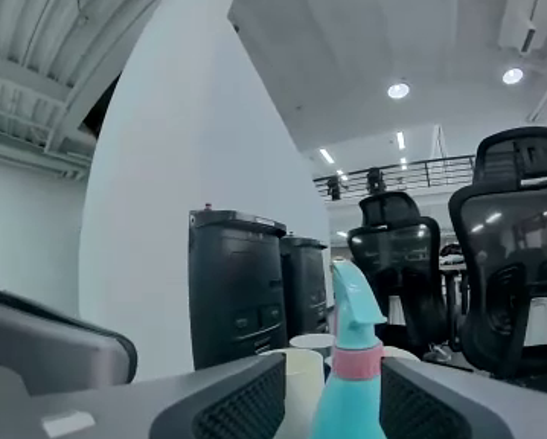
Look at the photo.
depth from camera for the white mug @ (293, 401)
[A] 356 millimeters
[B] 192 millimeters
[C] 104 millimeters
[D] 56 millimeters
B
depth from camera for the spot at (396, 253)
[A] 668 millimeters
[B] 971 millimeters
B
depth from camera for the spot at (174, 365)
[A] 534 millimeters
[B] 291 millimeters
A
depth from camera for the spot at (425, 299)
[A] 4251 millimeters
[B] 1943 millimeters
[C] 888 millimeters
C
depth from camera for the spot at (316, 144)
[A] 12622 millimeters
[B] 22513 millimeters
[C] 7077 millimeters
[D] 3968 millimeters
C
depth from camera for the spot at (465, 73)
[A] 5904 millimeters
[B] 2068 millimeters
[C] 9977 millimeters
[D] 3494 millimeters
D
